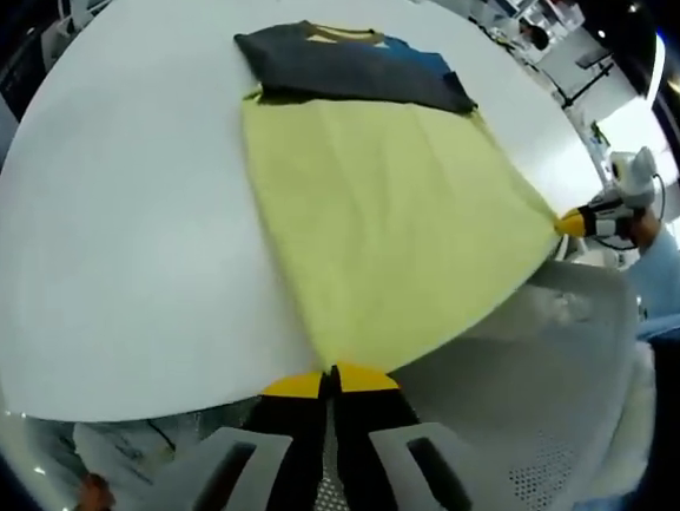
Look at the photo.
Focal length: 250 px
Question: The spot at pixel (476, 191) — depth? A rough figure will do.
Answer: 9 inches

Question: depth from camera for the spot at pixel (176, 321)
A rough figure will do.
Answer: 5 inches

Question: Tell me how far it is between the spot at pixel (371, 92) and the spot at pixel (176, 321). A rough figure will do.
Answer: 11 inches

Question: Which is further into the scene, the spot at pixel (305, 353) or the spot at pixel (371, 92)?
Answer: the spot at pixel (371, 92)

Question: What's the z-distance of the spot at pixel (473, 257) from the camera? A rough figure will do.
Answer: 8 inches

